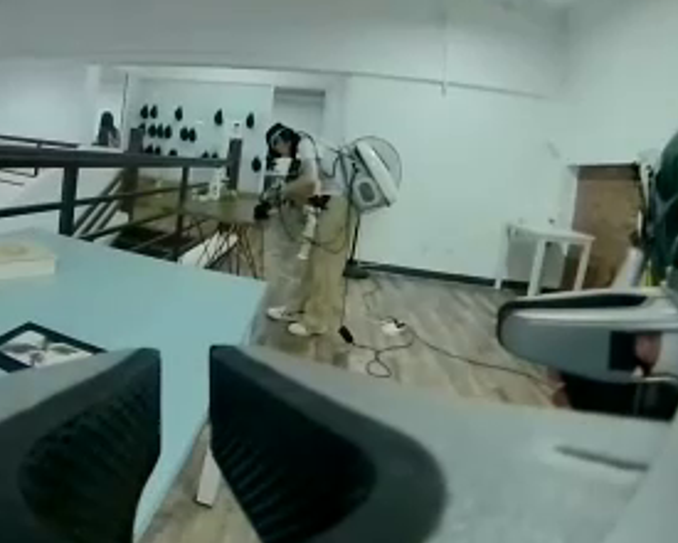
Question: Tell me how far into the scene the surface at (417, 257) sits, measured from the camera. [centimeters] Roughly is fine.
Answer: About 445cm

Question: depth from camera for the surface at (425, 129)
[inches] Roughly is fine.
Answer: About 164in

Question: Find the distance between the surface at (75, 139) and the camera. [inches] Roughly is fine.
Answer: About 143in

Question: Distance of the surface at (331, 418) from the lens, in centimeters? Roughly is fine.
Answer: About 8cm

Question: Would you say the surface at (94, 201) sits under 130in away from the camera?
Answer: Yes

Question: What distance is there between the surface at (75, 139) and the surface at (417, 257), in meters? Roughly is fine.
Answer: About 4.45m

